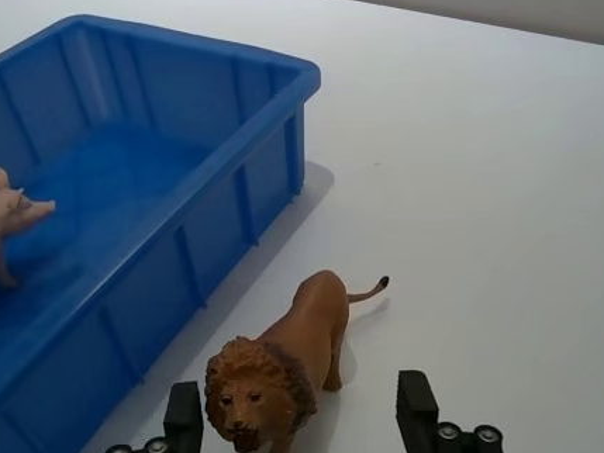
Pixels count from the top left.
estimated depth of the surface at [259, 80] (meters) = 0.303
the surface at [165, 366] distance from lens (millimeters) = 241
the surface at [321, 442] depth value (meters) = 0.215
